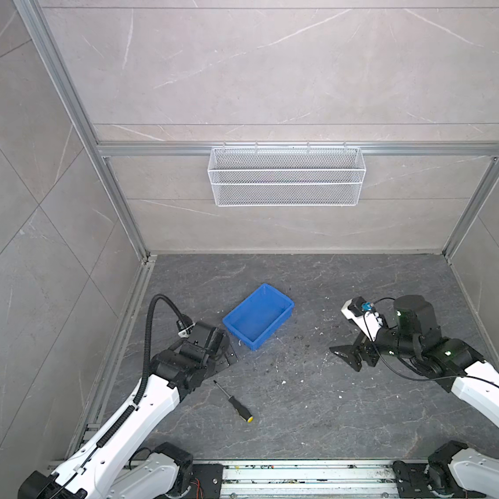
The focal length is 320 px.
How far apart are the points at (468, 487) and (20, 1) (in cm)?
133.7
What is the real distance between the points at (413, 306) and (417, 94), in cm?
60.9
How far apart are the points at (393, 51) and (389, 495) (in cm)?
104.4
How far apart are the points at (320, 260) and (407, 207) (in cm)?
35.5
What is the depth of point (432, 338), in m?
0.587
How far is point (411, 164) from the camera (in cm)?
99.6
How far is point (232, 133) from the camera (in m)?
0.914
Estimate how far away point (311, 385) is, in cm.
90.3
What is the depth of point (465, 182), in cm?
104.8
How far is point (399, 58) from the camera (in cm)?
77.9
